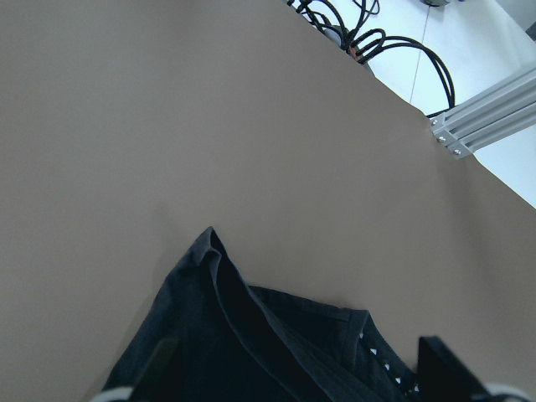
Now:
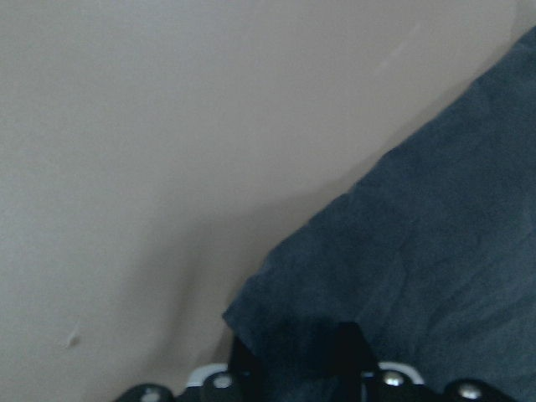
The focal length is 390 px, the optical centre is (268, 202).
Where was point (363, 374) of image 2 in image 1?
on the gripper
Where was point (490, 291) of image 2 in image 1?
out of view
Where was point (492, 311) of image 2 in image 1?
out of view
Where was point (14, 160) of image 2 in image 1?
out of view
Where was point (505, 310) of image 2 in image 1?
out of view
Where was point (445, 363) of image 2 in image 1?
out of view
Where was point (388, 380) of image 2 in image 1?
out of view
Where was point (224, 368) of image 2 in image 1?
on the gripper
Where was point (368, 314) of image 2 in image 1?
out of view
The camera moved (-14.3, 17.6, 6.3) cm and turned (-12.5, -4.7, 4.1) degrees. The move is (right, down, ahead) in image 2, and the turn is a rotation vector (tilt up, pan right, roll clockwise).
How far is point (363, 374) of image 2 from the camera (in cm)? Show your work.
Same point in image 1: it moves with the camera, so can't triangulate
Depth ≈ 11.3 cm
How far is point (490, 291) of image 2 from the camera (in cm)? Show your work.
Same point in image 1: out of view, so can't triangulate
Depth ≈ 20.2 cm
